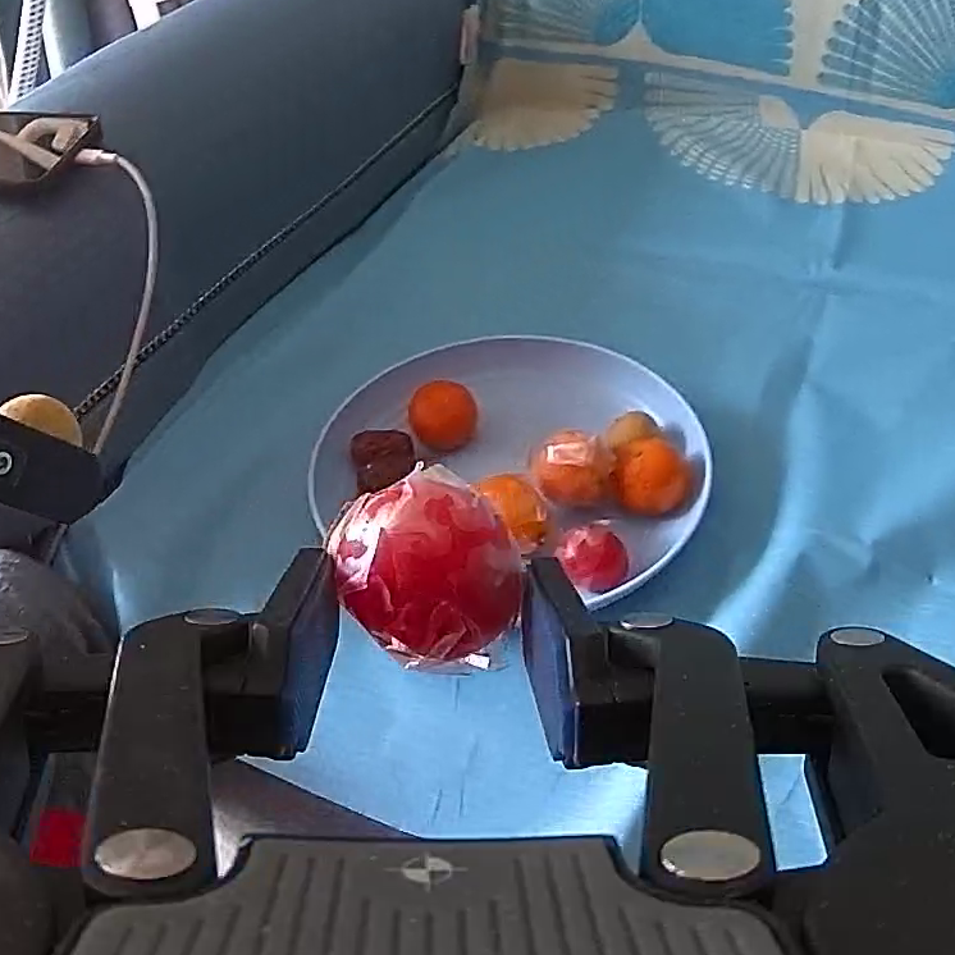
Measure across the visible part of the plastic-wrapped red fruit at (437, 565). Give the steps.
Physical size ≈ 2.4 cm
Edge pixels: (348, 611), (506, 531)
Apparent size = √((506 − 348)² + (611 − 531)²) = 177 px
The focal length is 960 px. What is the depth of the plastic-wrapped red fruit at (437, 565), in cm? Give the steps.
Depth = focal length × physical size ÷ apparent size = 960 × 2.4 ÷ 177 = 13.0 cm
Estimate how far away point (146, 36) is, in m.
0.64
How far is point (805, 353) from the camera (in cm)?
53.3
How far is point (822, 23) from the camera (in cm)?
70.4
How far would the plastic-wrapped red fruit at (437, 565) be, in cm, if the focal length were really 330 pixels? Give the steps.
Depth = focal length × physical size ÷ apparent size = 330 × 2.4 ÷ 177 = 4.5 cm
